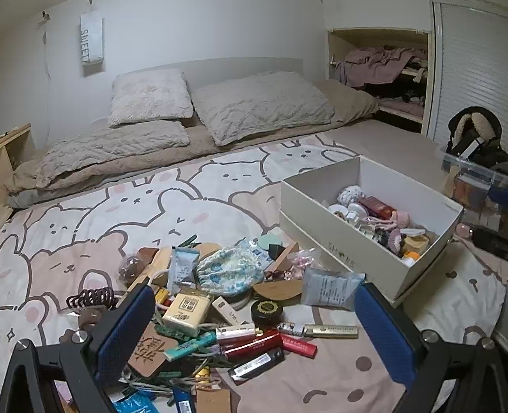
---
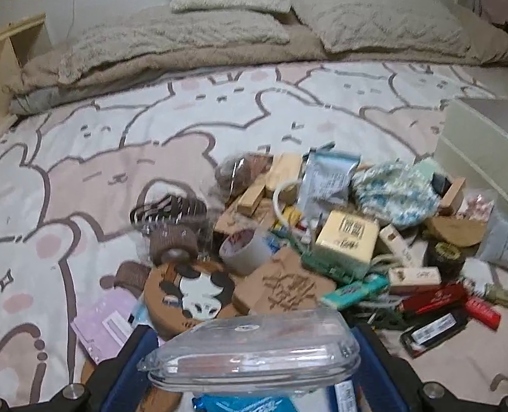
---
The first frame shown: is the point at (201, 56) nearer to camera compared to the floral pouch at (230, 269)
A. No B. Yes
A
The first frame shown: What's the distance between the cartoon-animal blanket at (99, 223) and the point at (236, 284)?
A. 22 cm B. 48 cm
B
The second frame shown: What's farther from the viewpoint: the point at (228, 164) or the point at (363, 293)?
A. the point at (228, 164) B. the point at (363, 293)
A
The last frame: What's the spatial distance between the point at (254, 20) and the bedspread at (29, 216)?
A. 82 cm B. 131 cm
A
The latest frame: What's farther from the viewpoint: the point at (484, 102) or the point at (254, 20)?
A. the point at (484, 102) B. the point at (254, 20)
B
